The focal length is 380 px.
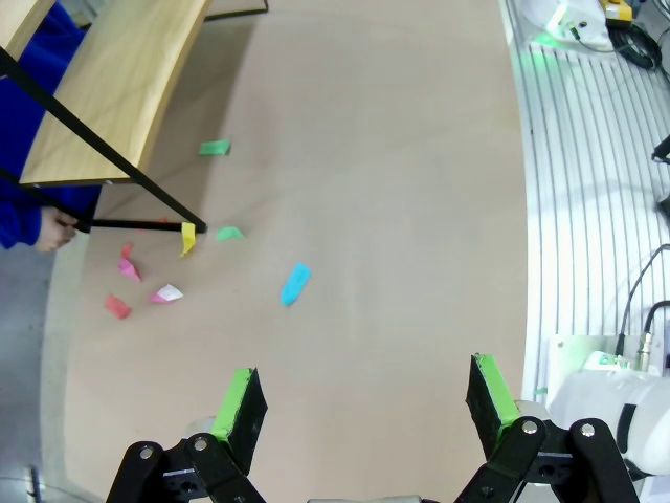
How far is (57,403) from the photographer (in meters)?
1.355

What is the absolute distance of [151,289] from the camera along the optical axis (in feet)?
1.473

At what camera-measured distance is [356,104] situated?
1.577 ft

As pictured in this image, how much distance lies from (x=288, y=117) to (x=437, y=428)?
0.427m

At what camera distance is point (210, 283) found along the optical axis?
0.442 m

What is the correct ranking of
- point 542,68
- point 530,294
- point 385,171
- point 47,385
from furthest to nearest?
point 47,385 > point 542,68 > point 530,294 > point 385,171

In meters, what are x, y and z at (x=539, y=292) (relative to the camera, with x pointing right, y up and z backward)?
(0.311, -0.053, -0.535)

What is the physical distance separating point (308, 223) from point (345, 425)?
235 mm

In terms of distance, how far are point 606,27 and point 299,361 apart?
3.240 ft

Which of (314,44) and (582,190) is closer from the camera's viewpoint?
(314,44)

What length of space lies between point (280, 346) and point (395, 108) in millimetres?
333

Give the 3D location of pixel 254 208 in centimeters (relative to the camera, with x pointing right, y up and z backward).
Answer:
(-10.4, 6.2, -45.9)

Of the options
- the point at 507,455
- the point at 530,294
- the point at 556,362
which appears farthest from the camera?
the point at 530,294

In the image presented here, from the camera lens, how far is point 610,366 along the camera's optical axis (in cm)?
42.8

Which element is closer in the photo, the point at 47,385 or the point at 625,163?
the point at 625,163

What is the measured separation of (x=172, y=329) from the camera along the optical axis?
0.433 metres

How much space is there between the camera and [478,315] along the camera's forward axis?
1.319 feet

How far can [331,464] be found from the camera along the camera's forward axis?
1.246 feet

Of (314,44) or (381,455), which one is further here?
(314,44)

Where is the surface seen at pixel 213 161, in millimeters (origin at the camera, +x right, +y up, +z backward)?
(-171, 130, -483)

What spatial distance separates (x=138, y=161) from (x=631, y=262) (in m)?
0.729

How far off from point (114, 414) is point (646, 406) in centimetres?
63.7

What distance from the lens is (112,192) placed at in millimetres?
495
